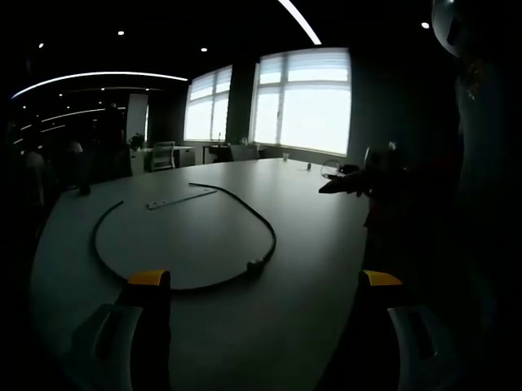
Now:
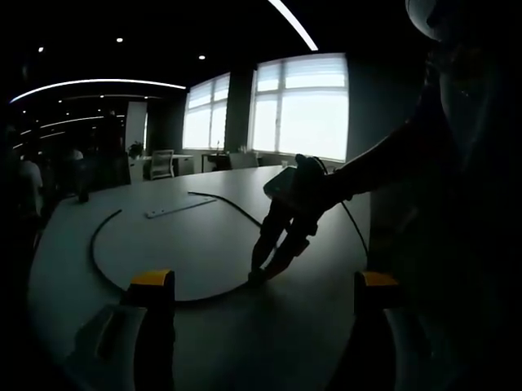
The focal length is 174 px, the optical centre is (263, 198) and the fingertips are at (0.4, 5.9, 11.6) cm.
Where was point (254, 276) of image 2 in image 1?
[252, 266]
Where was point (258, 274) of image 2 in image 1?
[256, 265]
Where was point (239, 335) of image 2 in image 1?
[235, 324]
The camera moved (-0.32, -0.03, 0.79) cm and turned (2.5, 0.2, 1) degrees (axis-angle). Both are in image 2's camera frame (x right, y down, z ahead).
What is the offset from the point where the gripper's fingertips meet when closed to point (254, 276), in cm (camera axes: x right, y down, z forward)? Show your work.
In image 1: (252, 266)
Lens distortion: small
Without the rotation = (252, 266) rotated by (-2.5, -0.2, -1) degrees = (252, 275)
Parallax in x = 252 - 254 = -2 px, too small to triangulate
Depth by eye: about 26.1 cm
Right of the camera: about -1.6 cm
Down from the camera: about 12.7 cm
Offset = (right, down, depth) - fingertips = (-1.6, 12.7, 26.1) - (0.4, 5.9, 11.6) = (-2.0, 6.8, 14.5) cm
Between the fingers? no
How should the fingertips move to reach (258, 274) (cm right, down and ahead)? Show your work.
In image 1: (256, 265)
Lens distortion: small
Without the rotation = (256, 265) rotated by (-2.5, -0.2, -1) degrees = (257, 274)
Parallax in x = 257 - 258 = -1 px, too small to triangulate
Depth by eye: about 26.2 cm
Right of the camera: about -0.9 cm
Down from the camera: about 12.4 cm
Offset = (right, down, depth) - fingertips = (-0.9, 12.4, 26.2) - (0.4, 5.9, 11.6) = (-1.3, 6.5, 14.6) cm
Between the fingers? no
